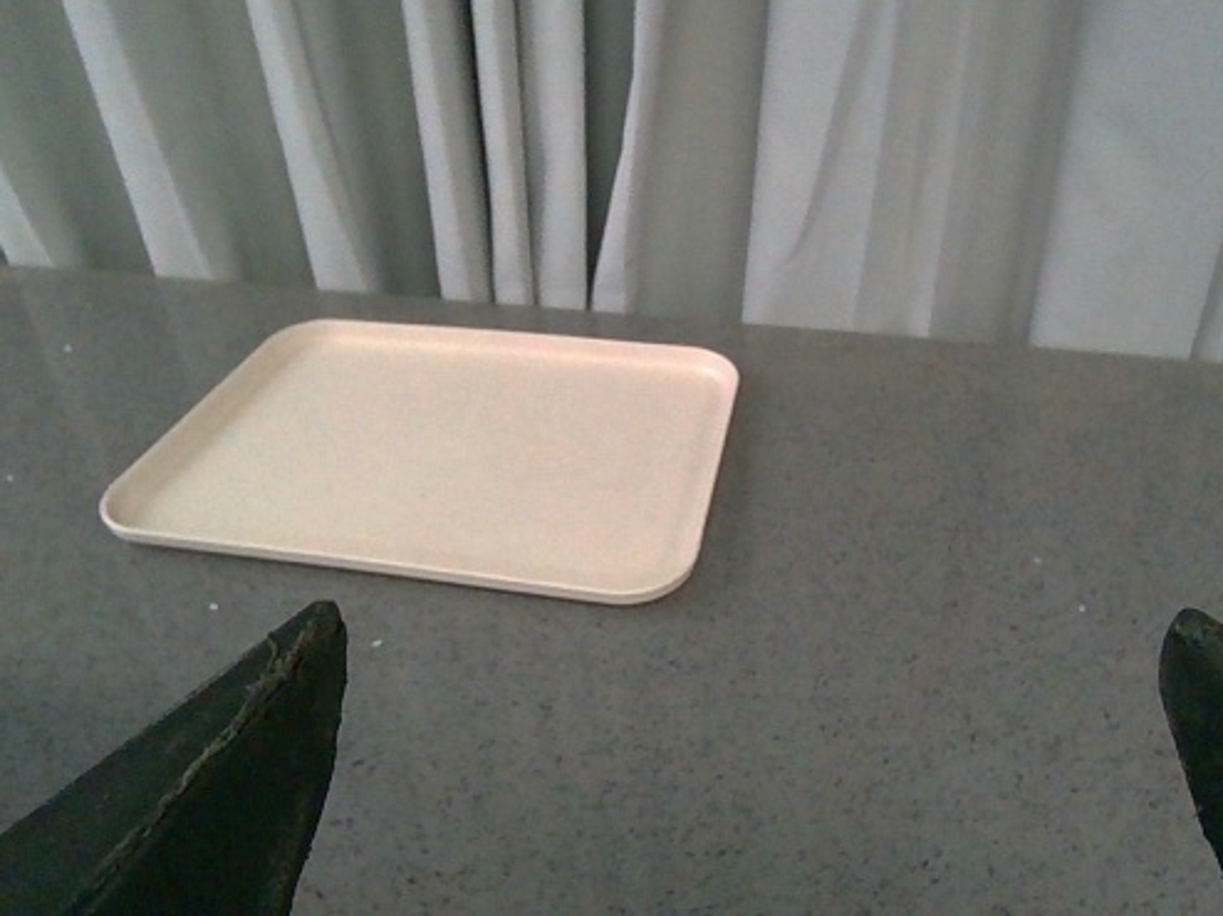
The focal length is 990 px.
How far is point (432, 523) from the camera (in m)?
0.496
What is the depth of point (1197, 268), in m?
0.589
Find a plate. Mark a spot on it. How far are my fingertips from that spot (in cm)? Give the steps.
Where the fingertips would meet: pixel (751, 636), depth ≈ 10.0 cm
Plate: pixel (441, 451), depth ≈ 55.3 cm
Ahead = object depth − fingertip depth = 55.3 − 10.0 = 45.3 cm
Right of the fingertips ≈ -13.8 cm
Down from the fingertips ≈ -0.2 cm
Total distance = √(ahead² + right² + down²) = √(45.3² + (-13.8)² + (-0.2)²) = 47.4 cm
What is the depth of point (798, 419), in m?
0.585
